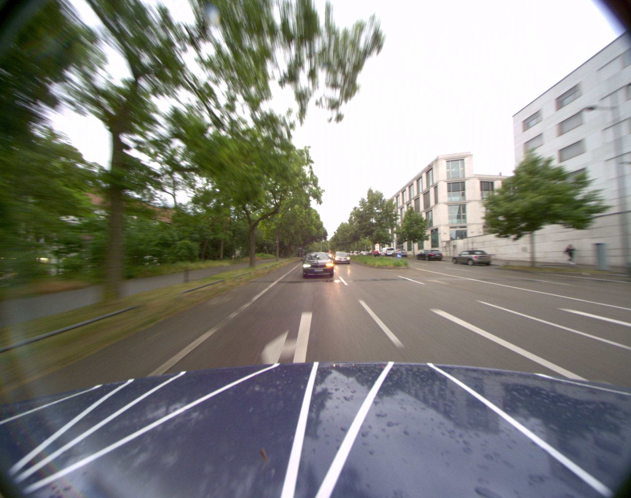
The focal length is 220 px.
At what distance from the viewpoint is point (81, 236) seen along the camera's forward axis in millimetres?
11154

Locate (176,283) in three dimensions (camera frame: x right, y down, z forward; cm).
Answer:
(-697, 158, 1097)

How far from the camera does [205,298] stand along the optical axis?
701 cm

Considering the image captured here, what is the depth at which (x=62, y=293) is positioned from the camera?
776cm

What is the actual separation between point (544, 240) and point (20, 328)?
32.5m

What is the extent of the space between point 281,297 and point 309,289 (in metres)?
1.93

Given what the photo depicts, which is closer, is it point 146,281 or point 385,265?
point 146,281

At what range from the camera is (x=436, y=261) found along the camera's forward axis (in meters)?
26.8

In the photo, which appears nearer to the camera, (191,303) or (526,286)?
(191,303)

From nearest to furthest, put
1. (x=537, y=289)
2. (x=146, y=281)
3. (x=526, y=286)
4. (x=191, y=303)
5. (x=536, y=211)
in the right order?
(x=191, y=303) < (x=537, y=289) < (x=526, y=286) < (x=146, y=281) < (x=536, y=211)

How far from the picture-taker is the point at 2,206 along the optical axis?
21.0 ft

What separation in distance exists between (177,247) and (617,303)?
809 inches

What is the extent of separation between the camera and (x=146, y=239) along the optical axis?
41.0ft

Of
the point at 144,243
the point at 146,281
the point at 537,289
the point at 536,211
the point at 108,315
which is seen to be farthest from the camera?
the point at 536,211

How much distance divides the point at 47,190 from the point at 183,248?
24.4 feet

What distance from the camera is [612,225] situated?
53.0 ft

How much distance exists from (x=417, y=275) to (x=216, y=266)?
643 inches

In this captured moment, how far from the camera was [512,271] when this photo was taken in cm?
1602

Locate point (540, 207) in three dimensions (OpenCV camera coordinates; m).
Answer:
(13.88, -2.73, 13.78)

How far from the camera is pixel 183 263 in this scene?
55.6ft

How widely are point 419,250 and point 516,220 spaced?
31.3 meters

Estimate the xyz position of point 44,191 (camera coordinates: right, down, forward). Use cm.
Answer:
(-1538, -340, 1251)

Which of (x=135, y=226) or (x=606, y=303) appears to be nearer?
(x=135, y=226)
